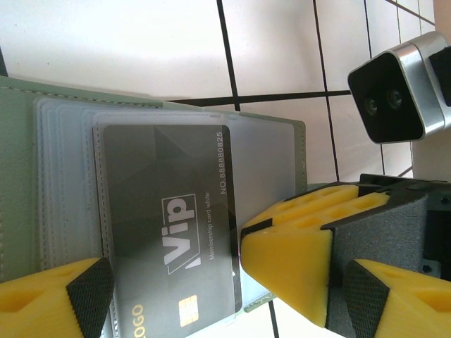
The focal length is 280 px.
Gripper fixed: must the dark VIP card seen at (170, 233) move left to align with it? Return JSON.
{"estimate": false}

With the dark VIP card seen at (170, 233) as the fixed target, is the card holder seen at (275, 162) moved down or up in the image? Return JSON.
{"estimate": "down"}

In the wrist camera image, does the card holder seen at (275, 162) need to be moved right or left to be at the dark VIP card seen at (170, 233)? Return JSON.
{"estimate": "left"}

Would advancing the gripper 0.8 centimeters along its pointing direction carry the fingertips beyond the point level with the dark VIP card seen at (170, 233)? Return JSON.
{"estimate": false}

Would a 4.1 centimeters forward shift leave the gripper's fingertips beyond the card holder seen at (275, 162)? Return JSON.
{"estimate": false}

